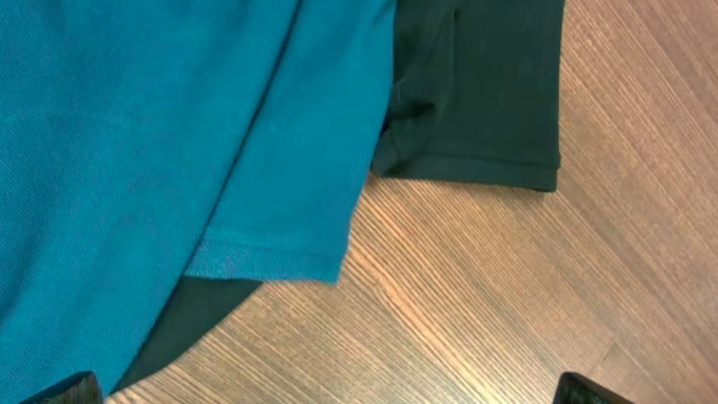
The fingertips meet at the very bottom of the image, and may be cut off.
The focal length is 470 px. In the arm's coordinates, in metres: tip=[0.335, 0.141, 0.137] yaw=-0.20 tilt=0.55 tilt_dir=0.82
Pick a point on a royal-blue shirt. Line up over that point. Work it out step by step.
Royal-blue shirt: at (73, 143)
Where the gripper would land: (238, 299)
Error right in the picture ≈ -0.070 m
Error up in the picture ≈ 0.068 m
Picture right, in the arm's axes = (cos(yaw), sin(yaw)) = (cos(-0.20), sin(-0.20)) = (0.980, -0.199)
Picture up, in the arm's axes = (-sin(yaw), cos(yaw)) = (0.199, 0.980)
Move = error right × picture right + error up × picture up = -0.070 × (0.980, -0.199) + 0.068 × (0.199, 0.980) = (-0.055, 0.081) m
Goal = tip + move = (0.335, 0.141) + (-0.055, 0.081) = (0.280, 0.222) m
Length of the move = √((-0.055)² + 0.081²) = 0.098 m
Lined up to begin with (within 0.02 m)? 0.098 ≥ 0.02, so no
